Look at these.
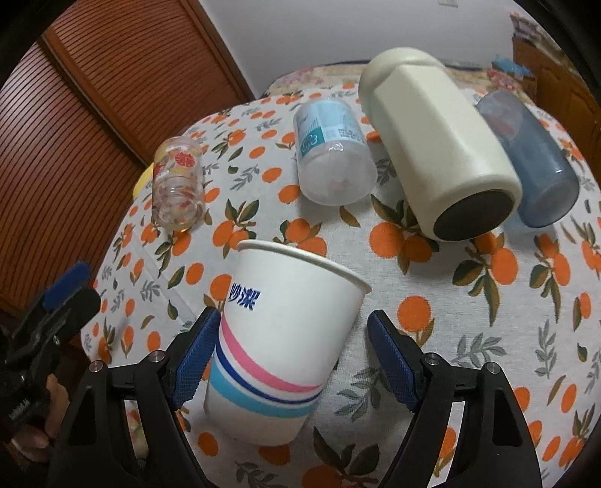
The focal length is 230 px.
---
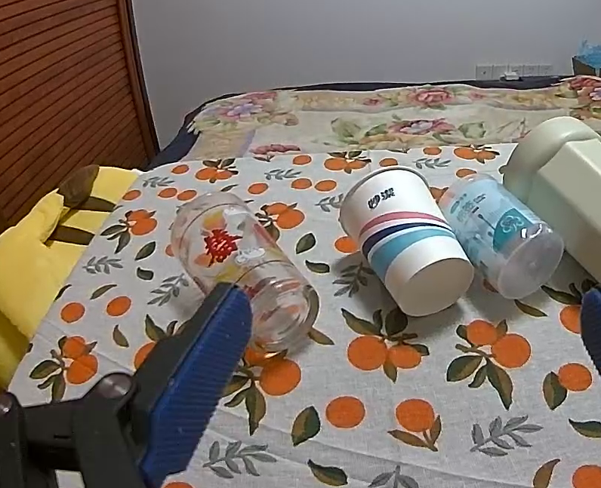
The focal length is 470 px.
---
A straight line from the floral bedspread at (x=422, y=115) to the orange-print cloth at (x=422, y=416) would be 113.8cm long.
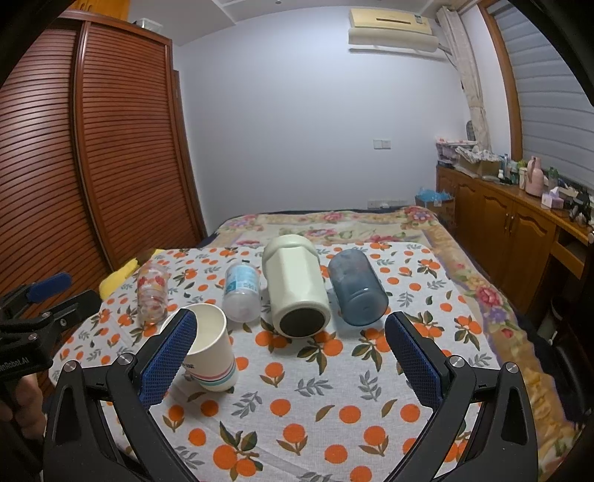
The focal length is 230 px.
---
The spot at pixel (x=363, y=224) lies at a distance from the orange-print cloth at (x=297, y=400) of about 117.7cm.
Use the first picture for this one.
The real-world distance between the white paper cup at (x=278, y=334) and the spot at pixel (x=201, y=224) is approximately 17.1cm.
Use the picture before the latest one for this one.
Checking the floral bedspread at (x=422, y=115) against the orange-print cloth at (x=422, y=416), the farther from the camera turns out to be the floral bedspread.
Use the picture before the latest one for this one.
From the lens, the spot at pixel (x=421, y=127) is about 116.3cm away.
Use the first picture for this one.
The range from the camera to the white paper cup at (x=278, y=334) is 8.2cm.
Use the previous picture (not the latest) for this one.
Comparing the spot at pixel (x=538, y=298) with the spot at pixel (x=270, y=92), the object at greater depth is the spot at pixel (x=270, y=92).
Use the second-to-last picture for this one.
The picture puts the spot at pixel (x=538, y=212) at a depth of 29.6cm.
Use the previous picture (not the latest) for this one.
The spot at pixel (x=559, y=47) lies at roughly 193.1cm from the camera.
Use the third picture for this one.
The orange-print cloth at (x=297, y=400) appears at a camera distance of 19.4cm.
